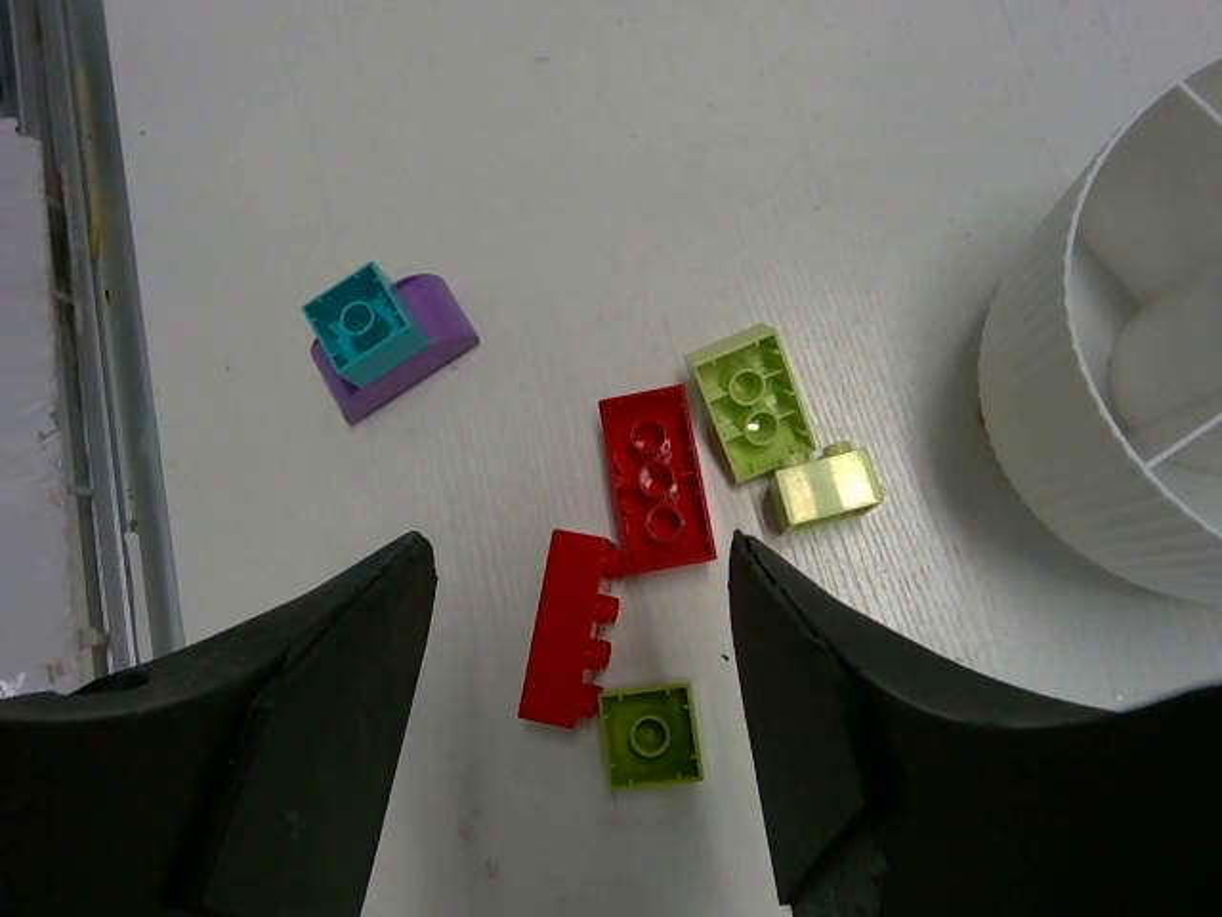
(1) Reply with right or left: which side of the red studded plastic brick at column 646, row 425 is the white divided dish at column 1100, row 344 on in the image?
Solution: right
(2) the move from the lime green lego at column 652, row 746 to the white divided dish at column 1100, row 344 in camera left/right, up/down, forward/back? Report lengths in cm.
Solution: 15.1 to the right, 13.6 up, 0.4 back
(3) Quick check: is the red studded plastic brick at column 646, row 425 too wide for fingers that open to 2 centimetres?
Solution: Yes.
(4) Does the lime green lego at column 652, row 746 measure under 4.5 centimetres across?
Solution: Yes.
